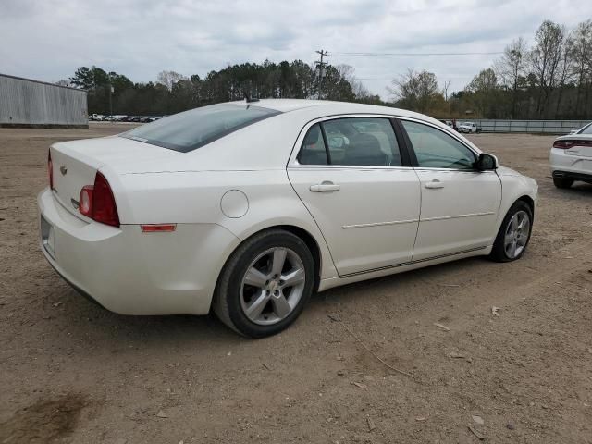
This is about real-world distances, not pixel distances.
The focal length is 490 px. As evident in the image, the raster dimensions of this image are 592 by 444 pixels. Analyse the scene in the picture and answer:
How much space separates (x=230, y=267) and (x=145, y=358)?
75 centimetres

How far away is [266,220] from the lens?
9.87ft

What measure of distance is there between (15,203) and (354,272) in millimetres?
5734

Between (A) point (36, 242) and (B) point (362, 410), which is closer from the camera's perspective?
(B) point (362, 410)

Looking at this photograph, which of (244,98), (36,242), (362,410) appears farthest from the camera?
(36,242)

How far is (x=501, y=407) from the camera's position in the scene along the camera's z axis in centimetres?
258

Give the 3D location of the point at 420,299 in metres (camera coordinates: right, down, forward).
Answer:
(1.01, 0.62, 4.00)

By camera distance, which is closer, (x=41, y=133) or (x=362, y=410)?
(x=362, y=410)

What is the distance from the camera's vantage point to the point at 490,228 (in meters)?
4.67

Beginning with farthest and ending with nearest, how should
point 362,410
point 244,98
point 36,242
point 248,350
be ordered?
point 36,242 > point 244,98 > point 248,350 > point 362,410

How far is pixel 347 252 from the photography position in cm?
354

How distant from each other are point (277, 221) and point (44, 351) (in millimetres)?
1607

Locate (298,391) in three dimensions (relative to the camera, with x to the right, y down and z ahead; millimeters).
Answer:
(13, 920, 2682)

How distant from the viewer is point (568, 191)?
10094mm

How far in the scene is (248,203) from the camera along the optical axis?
2961 mm

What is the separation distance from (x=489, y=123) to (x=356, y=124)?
68377mm

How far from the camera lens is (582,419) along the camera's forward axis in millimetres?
2498

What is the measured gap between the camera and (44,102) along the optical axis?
40.3 metres

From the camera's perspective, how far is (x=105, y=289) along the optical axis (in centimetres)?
271

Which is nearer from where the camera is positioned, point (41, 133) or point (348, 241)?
point (348, 241)

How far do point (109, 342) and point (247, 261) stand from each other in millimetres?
1036

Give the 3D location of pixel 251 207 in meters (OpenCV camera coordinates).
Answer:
(-0.27, -0.09, 2.96)

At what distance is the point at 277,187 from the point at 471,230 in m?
2.18
